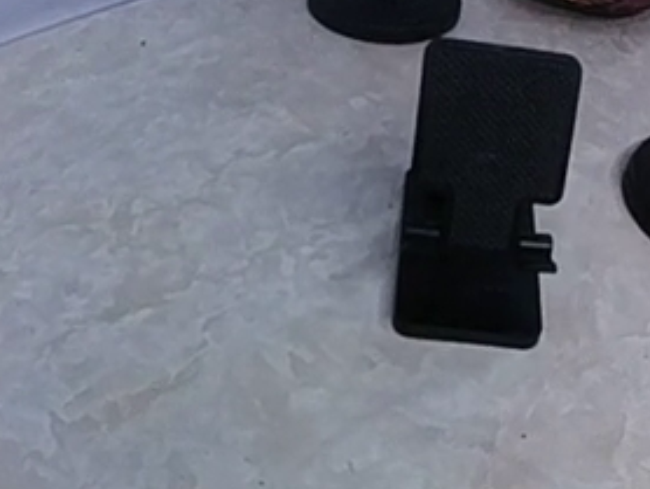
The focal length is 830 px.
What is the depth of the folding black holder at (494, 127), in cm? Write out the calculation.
Real span ≈ 13.2 cm
Edges: (464, 339), (504, 47)
Span in pixels = sqrt((504 - 464)^2 + (339 - 47)^2) = 295 px
Depth = focal length * real span / span in pixels = 830 * 13.2 / 295 = 37.1 cm
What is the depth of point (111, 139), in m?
0.47
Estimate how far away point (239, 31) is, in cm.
55.5
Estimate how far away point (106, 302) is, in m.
0.39
